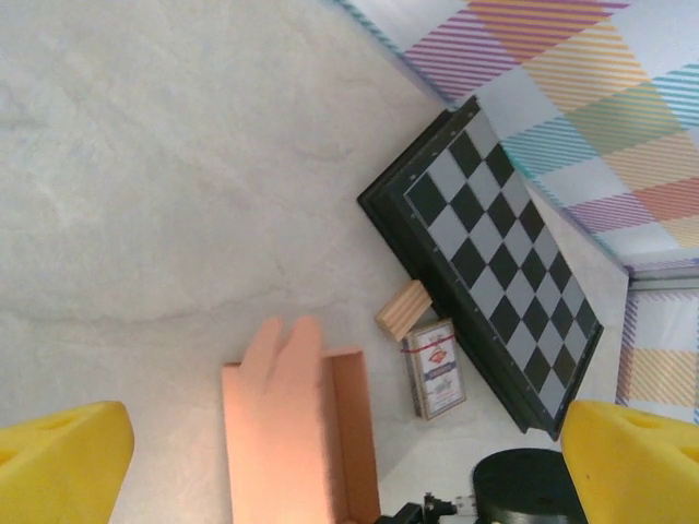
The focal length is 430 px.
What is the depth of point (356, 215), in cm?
40.5
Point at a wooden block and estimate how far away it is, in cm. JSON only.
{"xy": [403, 309], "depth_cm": 40.7}
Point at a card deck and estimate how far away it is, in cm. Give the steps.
Pixel: (434, 368)
Edges: (424, 324), (443, 412)
Size in pixels = sqrt((443 - 424)^2 + (412 - 324)^2) = 90 px
Physical size ≈ 8.9 cm
Distance = focal length * physical size / size in pixels = 430 * 8.9 / 90 = 42.5 cm
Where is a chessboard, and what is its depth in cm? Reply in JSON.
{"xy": [492, 251], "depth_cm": 44.9}
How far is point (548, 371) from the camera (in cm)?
48.8
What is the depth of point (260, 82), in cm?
36.1
